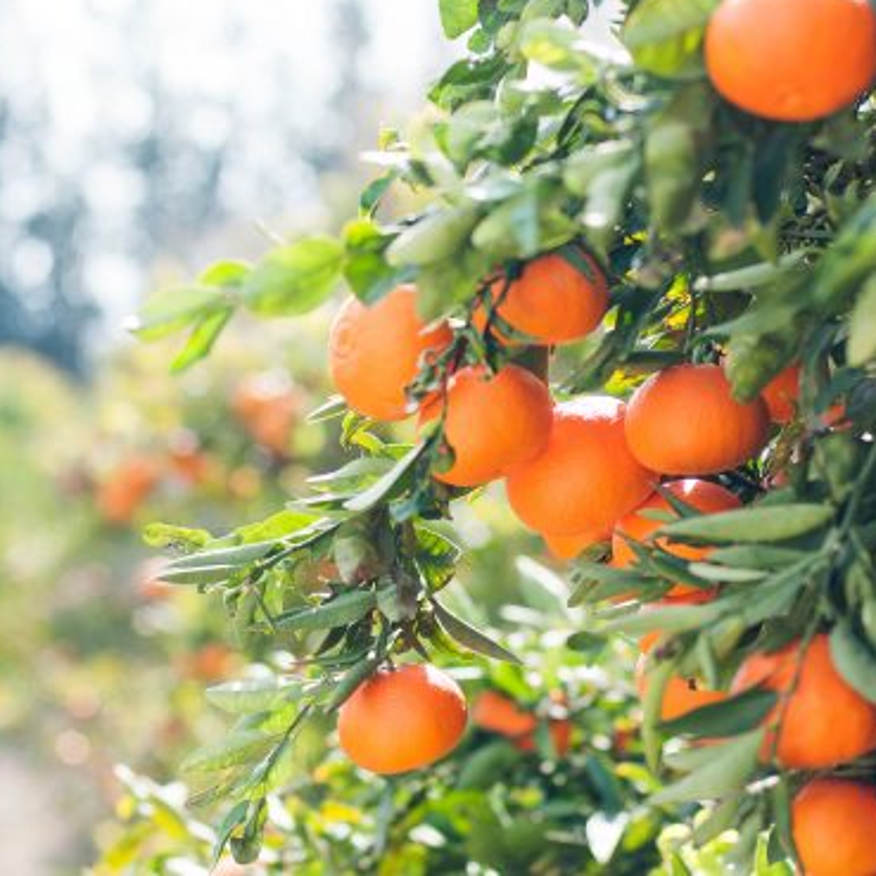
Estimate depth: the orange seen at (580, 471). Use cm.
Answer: 110.0 centimetres.
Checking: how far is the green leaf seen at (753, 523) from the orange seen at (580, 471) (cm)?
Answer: 11.8 centimetres.
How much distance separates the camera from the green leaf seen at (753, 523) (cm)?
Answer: 100.4 centimetres.
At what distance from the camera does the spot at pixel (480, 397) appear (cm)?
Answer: 106.0 centimetres.
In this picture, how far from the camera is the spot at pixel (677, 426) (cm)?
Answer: 106.6 centimetres.
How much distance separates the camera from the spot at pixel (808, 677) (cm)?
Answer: 99.5 centimetres.
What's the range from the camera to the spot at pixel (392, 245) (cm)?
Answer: 96.3 centimetres.
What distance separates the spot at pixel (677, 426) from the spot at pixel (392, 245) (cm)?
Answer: 17.9 centimetres.
